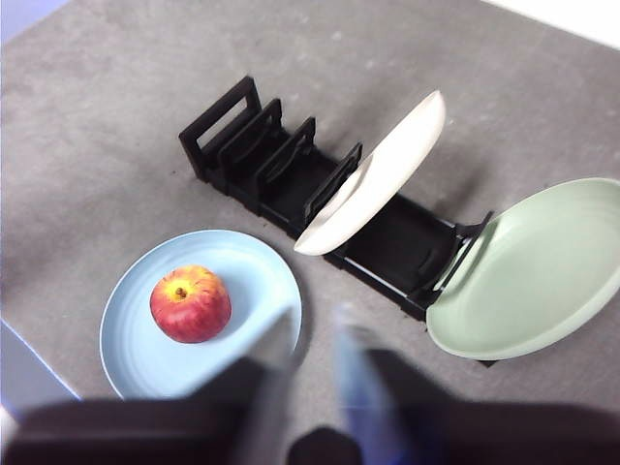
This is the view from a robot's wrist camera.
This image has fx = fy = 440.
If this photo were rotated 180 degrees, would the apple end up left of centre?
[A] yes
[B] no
B
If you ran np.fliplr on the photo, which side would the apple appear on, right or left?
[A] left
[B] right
B
